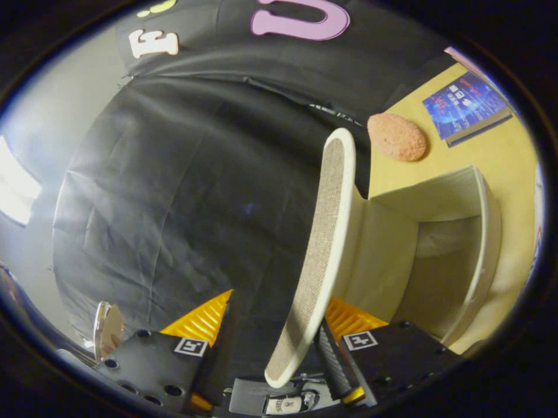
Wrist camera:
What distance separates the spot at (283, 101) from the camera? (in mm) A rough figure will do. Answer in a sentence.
It's roughly 671 millimeters from the lens.
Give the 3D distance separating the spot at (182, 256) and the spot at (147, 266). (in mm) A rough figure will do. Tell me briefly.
About 154 millimeters apart.
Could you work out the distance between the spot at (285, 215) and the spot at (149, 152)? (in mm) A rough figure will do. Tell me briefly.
Roughly 577 millimeters in a straight line.
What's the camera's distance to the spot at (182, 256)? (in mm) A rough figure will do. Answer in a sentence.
Its depth is about 546 millimeters.
